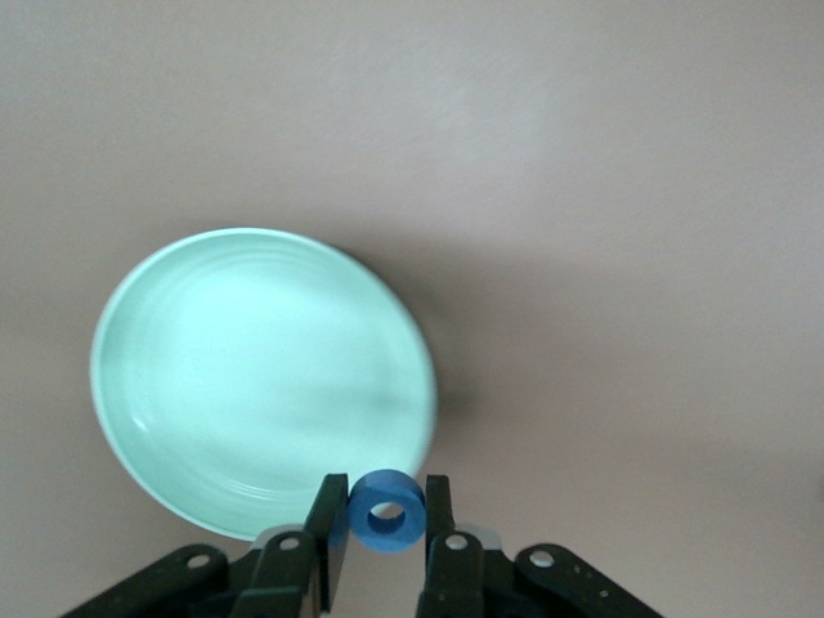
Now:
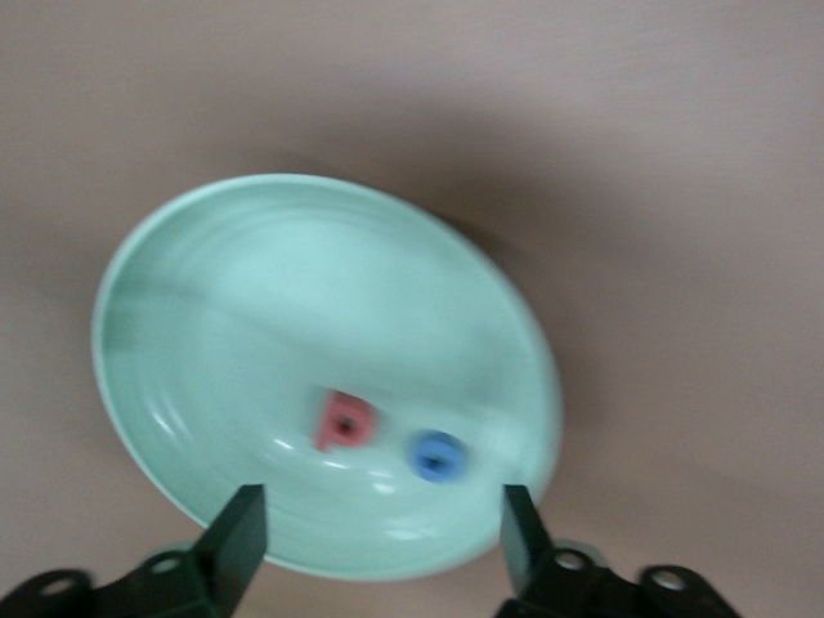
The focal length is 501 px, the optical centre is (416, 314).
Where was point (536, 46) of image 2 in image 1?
[367, 128]
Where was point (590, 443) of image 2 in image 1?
[475, 390]
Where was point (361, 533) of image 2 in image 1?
hidden
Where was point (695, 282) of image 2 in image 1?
[508, 256]
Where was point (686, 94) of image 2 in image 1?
[464, 141]
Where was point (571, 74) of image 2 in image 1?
[392, 140]
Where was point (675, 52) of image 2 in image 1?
[449, 118]
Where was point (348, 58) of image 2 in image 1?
[252, 154]
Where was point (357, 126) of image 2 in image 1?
[265, 195]
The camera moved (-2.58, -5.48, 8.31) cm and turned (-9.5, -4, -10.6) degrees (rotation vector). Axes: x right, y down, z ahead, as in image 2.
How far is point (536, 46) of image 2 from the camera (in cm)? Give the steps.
In image 1: (367, 128)
Lens distortion: small
With the camera's turn undone = (367, 128) rotated by (9.5, 4, 10.6) degrees = (445, 24)
Shift in x = 445 - 536 = -91 px
Pixels from centre = 445 - 416 = 29 px
Depth = (focal length * move right - pixels from centre * move ahead) / shift = (501 * (-2.58) - 29 * 8.31) / (-91) = (-1292.58 - 240.99) / (-91) = -1533.57 / (-91) = 16.9 cm
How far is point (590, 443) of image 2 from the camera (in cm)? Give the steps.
In image 1: (475, 390)
Lens distortion: small
With the camera's turn undone = (475, 390) rotated by (9.5, 4, 10.6) degrees = (502, 320)
Shift in y = 320 - 443 = -123 px
Pixels from centre = 320 - 314 = 6 px
Depth = (focal length * move down - pixels from centre * move ahead) / shift = (501 * (-5.48) - 6 * 8.31) / (-123) = (-2745.48 - 49.86) / (-123) = -2795.34 / (-123) = 22.7 cm
